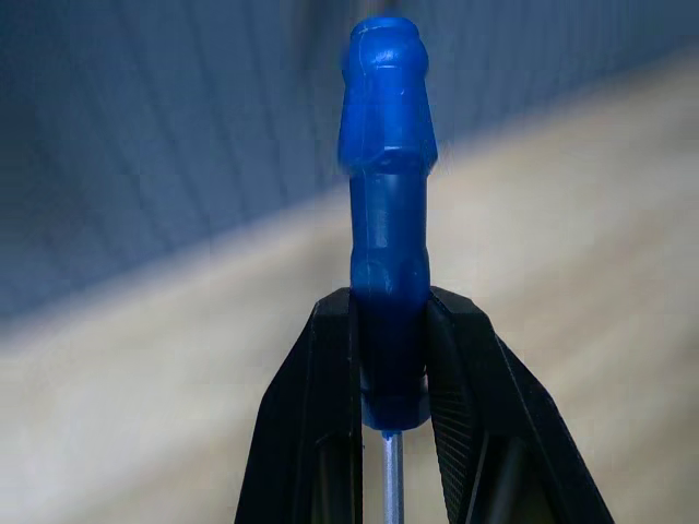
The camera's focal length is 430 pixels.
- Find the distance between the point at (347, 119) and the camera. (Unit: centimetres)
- The point at (347, 119) sits about 9.7 cm away.
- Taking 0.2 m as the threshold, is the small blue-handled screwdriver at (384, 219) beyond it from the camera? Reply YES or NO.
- NO
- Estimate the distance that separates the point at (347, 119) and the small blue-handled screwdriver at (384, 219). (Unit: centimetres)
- It comes to 2.5 cm.
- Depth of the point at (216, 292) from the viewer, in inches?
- About 9.9 in.
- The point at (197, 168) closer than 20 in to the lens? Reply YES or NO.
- YES
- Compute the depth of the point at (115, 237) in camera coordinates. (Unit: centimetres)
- Its depth is about 24.3 cm.
